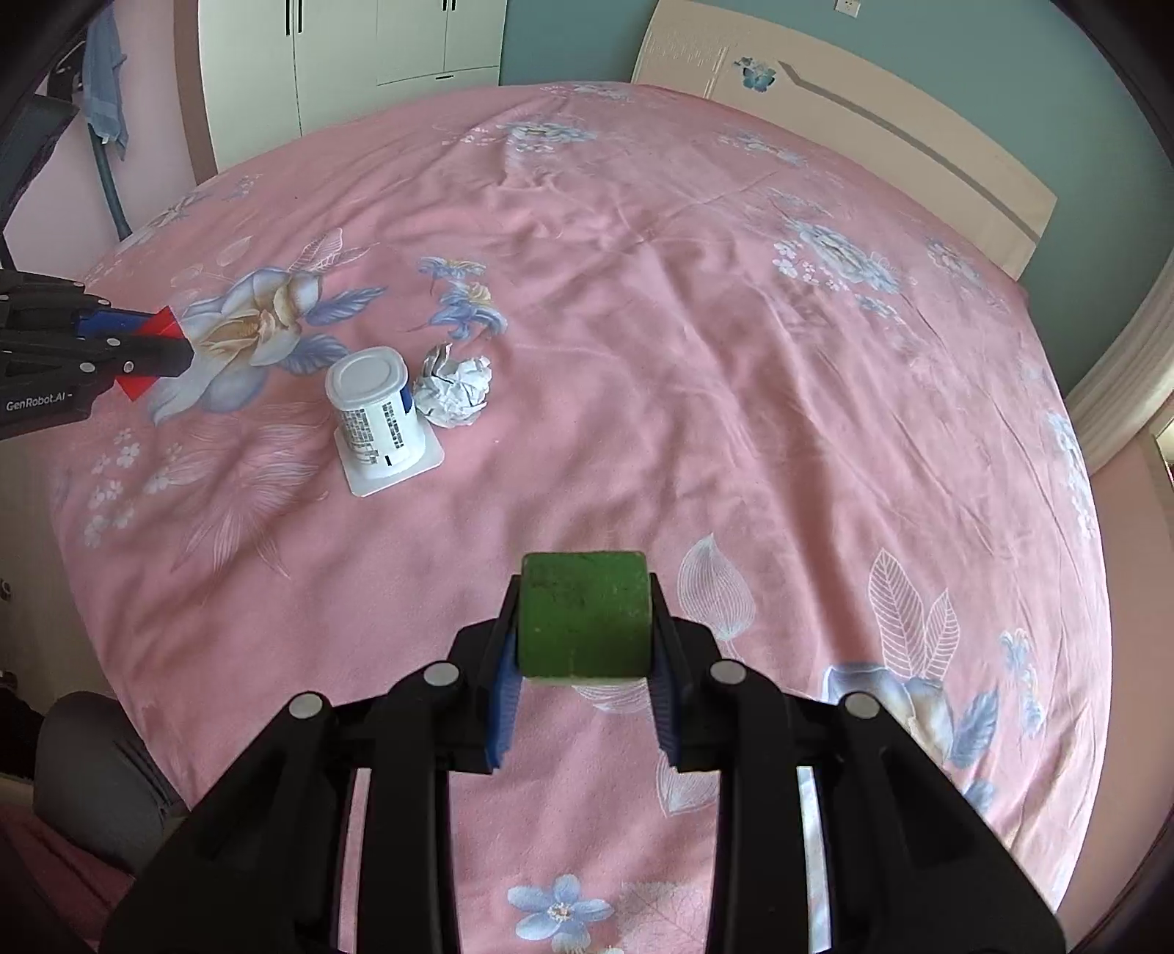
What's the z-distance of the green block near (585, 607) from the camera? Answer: 96 mm.
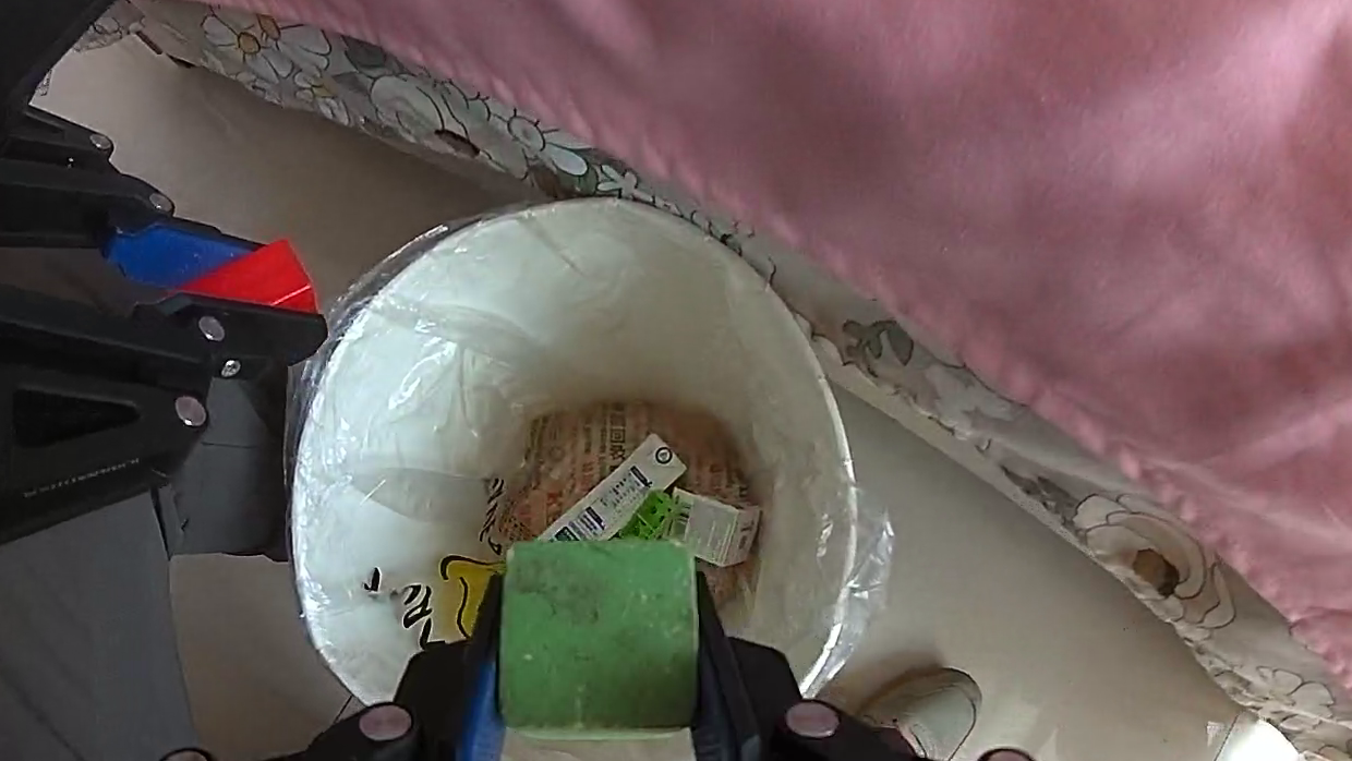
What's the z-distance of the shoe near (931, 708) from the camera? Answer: 429 mm.
